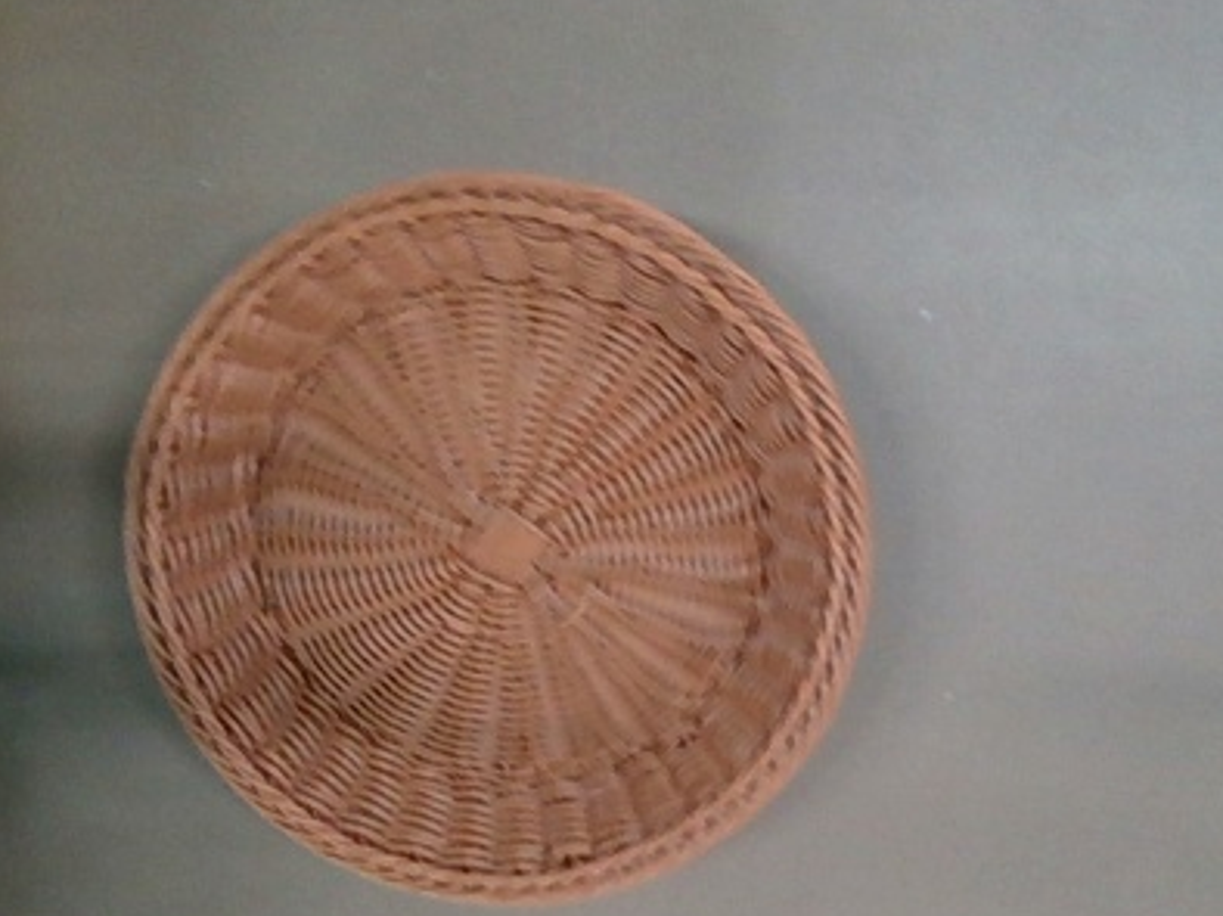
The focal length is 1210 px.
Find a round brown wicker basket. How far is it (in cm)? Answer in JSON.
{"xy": [504, 554], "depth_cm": 51.0}
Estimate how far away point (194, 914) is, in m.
0.570
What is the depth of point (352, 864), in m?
0.505
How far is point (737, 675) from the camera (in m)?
0.521
